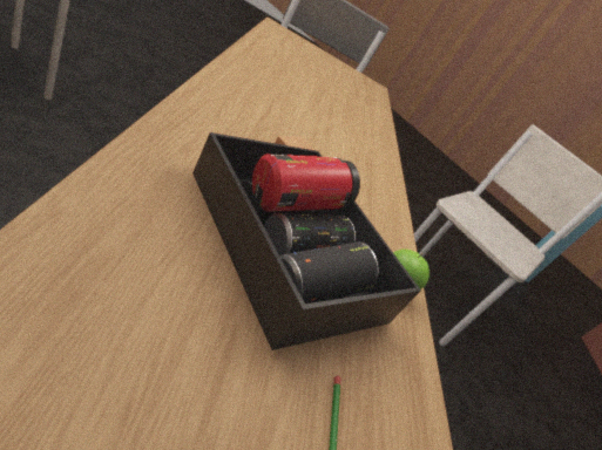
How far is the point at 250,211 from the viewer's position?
50.1 cm

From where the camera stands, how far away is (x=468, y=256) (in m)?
2.501

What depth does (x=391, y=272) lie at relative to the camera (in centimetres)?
57.9

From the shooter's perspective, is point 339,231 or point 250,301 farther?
point 339,231

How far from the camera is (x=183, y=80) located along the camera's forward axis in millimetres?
2410

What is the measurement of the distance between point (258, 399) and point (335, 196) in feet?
0.867

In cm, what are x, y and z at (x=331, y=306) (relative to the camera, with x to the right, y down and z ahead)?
(3.3, 8.7, 44.9)

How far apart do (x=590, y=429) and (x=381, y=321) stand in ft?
6.142

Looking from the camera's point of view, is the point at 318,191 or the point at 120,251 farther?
the point at 318,191

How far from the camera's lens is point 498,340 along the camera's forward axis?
6.479 ft

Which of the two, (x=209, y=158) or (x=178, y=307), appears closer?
(x=178, y=307)

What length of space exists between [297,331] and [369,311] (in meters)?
0.104

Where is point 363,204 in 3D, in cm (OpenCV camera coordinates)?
(12.2, -4.0, 81.3)

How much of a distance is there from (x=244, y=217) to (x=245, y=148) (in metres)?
0.160

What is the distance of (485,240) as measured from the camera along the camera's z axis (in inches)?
62.03

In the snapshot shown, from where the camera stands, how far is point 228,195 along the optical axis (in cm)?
54.4

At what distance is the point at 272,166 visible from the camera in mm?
510
